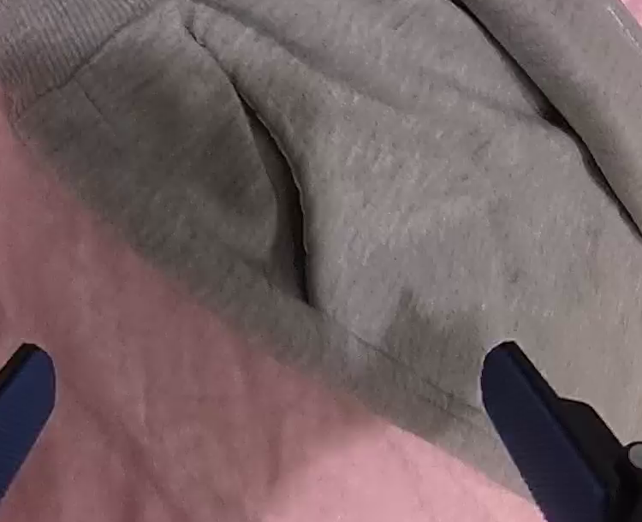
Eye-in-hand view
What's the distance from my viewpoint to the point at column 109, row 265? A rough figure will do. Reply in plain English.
The range from the camera to the point at column 109, row 265 is 0.13 metres.
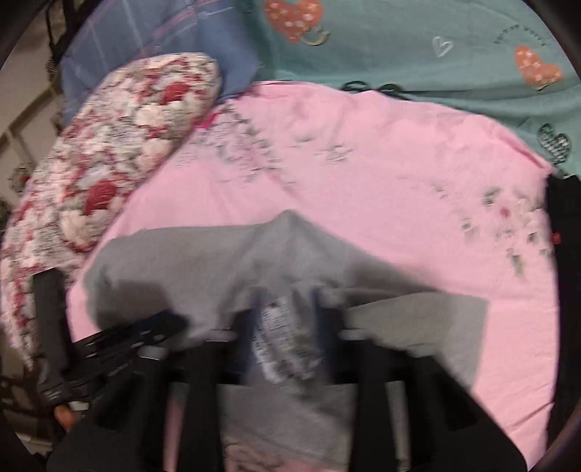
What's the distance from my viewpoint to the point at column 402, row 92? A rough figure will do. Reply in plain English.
The range from the camera to the point at column 402, row 92 is 0.37 metres.
